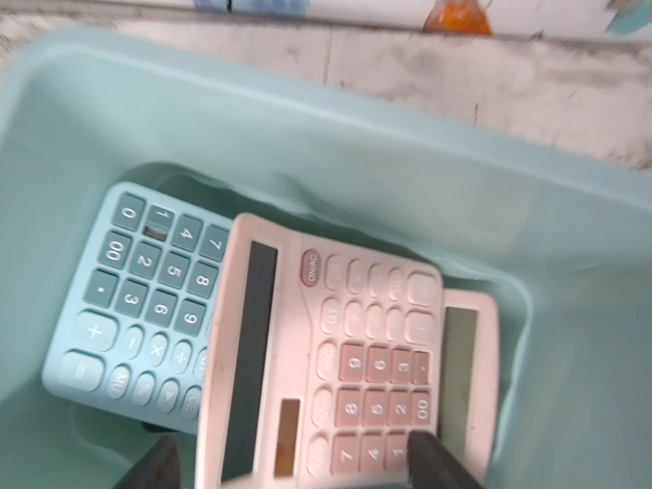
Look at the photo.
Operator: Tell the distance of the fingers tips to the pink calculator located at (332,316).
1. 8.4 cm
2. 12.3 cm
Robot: 1.
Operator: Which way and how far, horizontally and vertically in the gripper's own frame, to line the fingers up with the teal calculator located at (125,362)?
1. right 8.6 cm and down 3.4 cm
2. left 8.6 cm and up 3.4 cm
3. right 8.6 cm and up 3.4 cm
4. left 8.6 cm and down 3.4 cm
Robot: 4.
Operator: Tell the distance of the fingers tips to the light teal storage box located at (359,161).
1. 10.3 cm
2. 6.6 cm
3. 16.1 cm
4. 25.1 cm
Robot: 1.
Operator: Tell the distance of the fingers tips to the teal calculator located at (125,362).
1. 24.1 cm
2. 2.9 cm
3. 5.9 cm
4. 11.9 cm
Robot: 4.
